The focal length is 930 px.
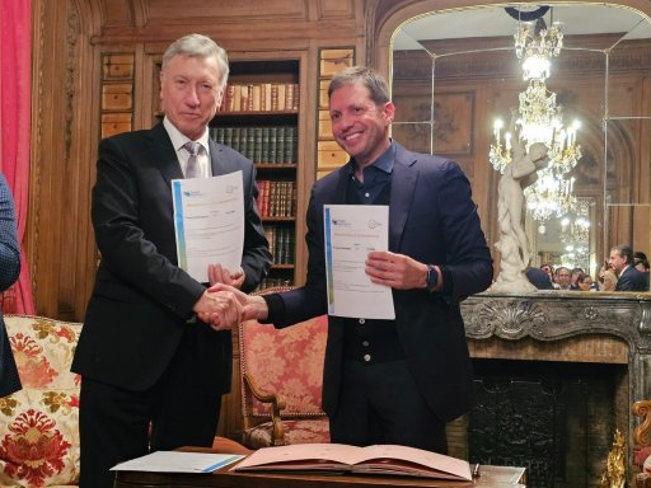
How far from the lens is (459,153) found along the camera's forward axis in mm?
5508

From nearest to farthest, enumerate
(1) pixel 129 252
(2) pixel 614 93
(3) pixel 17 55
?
(1) pixel 129 252, (3) pixel 17 55, (2) pixel 614 93

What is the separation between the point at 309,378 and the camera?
14.5ft

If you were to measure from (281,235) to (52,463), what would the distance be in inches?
99.4

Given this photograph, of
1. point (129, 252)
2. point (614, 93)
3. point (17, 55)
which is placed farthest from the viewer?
point (614, 93)

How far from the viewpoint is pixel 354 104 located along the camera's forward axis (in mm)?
2189

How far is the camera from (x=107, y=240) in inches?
83.5

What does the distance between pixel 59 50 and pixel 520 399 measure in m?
3.22

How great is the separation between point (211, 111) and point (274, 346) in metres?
2.36

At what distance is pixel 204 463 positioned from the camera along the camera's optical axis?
1.74 meters

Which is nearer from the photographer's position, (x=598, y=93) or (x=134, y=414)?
(x=134, y=414)

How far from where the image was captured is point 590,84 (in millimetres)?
5391

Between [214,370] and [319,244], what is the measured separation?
0.44m

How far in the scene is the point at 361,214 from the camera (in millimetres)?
2102

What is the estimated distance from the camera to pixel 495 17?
18.0 ft

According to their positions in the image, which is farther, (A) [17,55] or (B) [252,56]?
(B) [252,56]

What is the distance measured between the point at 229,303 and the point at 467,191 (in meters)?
0.63

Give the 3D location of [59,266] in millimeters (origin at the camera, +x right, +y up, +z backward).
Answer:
(-1519, -127, -5271)

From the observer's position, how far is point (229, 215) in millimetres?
2201

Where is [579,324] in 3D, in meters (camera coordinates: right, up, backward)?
(1.43, -0.45, -5.22)

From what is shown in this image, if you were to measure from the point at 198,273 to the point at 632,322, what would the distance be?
3.57 metres

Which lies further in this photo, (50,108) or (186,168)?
(50,108)

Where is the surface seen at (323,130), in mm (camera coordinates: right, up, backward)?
(-11, 658, -5358)
